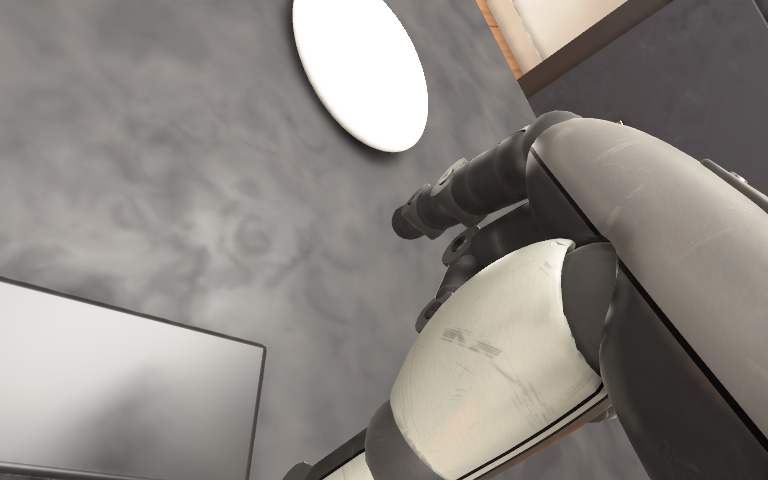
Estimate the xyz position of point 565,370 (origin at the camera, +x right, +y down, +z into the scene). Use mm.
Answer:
(23, 16, 74)

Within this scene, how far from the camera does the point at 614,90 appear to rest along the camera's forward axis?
149.9cm

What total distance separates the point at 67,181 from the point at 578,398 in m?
0.255

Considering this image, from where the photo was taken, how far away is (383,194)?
39.0cm

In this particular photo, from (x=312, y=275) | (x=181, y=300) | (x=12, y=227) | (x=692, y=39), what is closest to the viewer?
(x=12, y=227)

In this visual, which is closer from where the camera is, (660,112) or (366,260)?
(366,260)

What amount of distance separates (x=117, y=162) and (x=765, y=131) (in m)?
1.431

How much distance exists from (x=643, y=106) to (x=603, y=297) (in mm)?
1559

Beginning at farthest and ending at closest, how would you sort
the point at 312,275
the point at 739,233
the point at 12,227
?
the point at 312,275
the point at 12,227
the point at 739,233

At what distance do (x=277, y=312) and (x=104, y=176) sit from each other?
4.16 inches

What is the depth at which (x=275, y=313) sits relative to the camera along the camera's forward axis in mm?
305

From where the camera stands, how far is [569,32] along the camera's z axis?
2.098 metres

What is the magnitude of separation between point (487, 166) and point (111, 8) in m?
0.268

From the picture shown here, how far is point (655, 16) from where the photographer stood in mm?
1395

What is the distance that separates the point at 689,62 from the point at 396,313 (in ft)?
4.326

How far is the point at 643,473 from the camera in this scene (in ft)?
1.506

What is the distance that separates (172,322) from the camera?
261 mm

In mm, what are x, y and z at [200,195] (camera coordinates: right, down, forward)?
(-95, -23, 303)

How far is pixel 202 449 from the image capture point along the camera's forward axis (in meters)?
0.249

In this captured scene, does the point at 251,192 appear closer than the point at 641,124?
Yes

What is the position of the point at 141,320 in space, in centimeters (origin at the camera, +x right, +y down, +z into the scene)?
(-10.4, 3.5, 25.3)

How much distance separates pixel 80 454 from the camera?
220 mm
